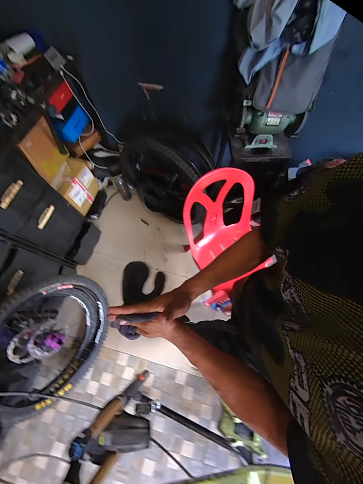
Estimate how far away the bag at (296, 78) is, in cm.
71.4
